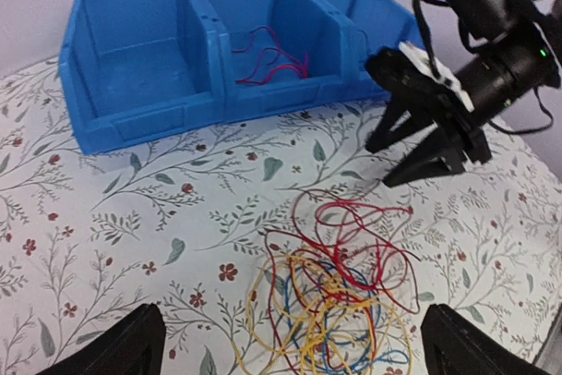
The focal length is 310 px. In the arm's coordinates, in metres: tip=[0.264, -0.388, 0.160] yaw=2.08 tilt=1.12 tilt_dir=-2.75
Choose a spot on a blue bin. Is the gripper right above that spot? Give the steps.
Blue bin: at (157, 62)
Spot straight below the gripper: (249, 354)
Gap right in the picture: about -0.159 m
Gap up in the picture: about 0.343 m
Picture right, in the arm's axes = (cos(yaw), sin(yaw)) = (cos(2.08), sin(2.08)) = (-0.487, 0.873)
Picture up, in the arm's axes = (-sin(yaw), cos(yaw)) = (-0.873, -0.487)
Move = gap right * picture right + gap up * picture up = -0.159 * (-0.487, 0.873) + 0.343 * (-0.873, -0.487) = (-0.222, -0.306) m
Goal = tip + move = (0.264, -0.388) + (-0.222, -0.306) = (0.042, -0.694) m
Length of the move = sqrt((-0.222)^2 + (-0.306)^2) = 0.378 m
Lined up (within 0.02 m)? 0.378 >= 0.02, so no
